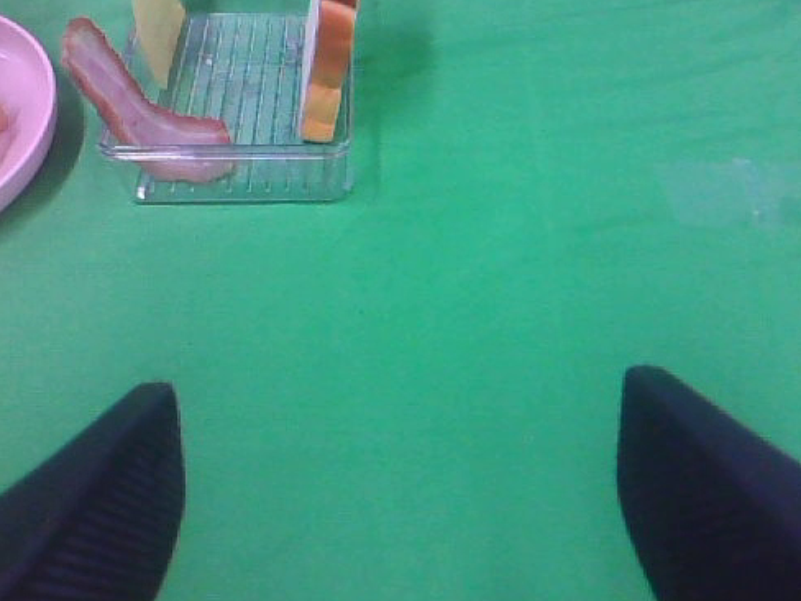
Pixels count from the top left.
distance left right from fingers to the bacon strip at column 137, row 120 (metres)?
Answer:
Left by 0.131 metres.
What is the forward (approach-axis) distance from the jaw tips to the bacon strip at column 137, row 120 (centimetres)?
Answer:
Approximately 33.8 centimetres.
